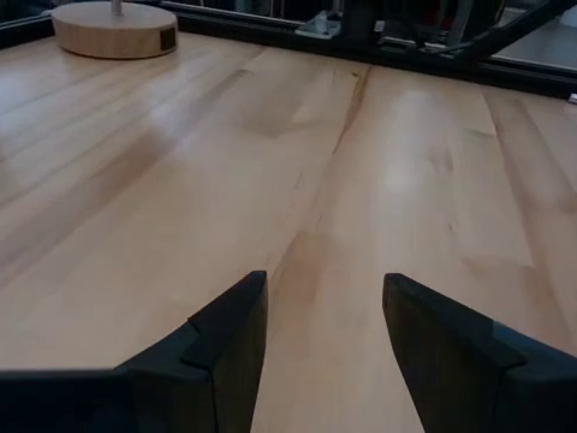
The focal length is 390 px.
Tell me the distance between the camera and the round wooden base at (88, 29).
Looks like 41.2 centimeters.
